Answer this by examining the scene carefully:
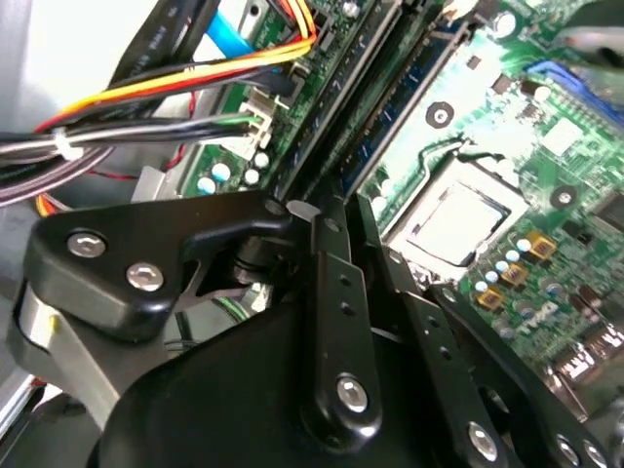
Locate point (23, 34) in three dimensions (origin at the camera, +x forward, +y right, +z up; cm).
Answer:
(16.3, -12.2, 8.4)

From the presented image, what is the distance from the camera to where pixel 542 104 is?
0.520 feet

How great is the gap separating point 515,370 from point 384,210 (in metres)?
0.097

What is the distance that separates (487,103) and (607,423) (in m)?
0.156

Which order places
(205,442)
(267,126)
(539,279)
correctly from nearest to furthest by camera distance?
(205,442), (267,126), (539,279)

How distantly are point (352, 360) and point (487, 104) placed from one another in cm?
13.1

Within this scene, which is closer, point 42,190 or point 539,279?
point 42,190

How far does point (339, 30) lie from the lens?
0.460ft

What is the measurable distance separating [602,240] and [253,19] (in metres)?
0.194

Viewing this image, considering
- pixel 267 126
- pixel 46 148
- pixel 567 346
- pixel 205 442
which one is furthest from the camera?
pixel 567 346

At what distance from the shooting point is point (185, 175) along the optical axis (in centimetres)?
18.1

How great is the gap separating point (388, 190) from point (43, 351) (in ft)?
0.461

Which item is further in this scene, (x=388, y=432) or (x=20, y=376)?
(x=20, y=376)

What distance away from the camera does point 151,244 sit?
0.265 feet

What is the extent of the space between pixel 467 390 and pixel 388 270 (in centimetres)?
4.5

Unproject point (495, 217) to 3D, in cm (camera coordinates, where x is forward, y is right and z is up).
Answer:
(18.0, 8.6, 0.6)

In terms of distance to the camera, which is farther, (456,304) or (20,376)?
(20,376)

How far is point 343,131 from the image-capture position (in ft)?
0.520

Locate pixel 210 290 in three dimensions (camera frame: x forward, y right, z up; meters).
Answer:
(0.109, -0.028, -0.017)

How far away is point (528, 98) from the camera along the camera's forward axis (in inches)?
6.19

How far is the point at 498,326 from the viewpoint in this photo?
0.714 ft

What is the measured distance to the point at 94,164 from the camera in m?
0.125

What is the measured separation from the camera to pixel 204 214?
98mm
